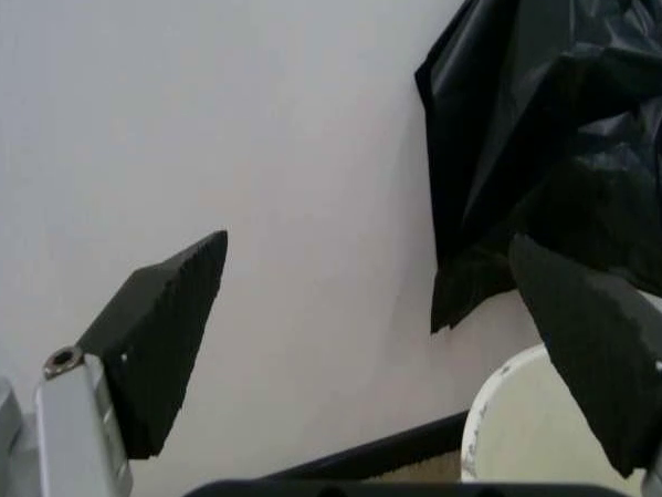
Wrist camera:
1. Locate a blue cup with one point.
Not in frame.
2. From where the camera sits, does the spot at (420, 454) lie nearer than the garbage bag @ (560, 133)? True or false?
False.
